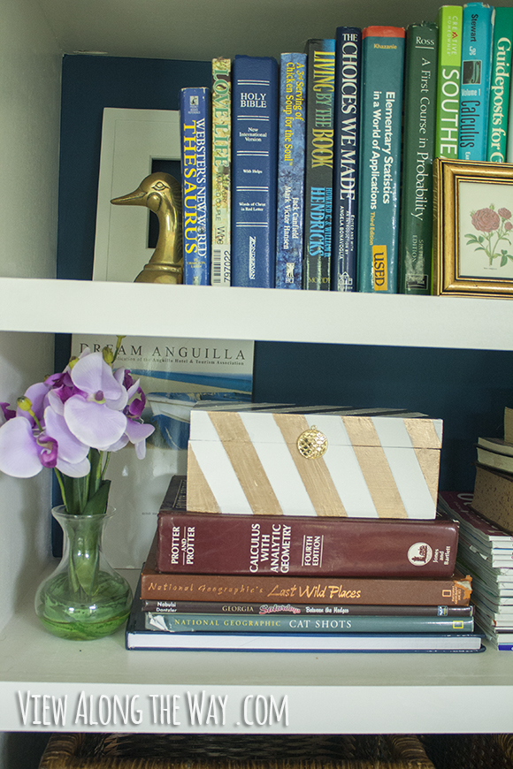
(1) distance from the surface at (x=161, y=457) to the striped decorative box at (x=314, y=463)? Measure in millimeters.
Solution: 225 mm.
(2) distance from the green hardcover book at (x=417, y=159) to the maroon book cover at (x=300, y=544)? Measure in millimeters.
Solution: 339 mm.
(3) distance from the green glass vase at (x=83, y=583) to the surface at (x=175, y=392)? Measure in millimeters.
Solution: 233 mm.
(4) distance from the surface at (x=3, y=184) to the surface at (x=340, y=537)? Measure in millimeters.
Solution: 415 mm.
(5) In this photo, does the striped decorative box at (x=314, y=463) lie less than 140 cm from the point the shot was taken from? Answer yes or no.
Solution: Yes.
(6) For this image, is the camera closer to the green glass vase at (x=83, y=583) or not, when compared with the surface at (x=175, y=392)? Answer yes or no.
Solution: Yes.
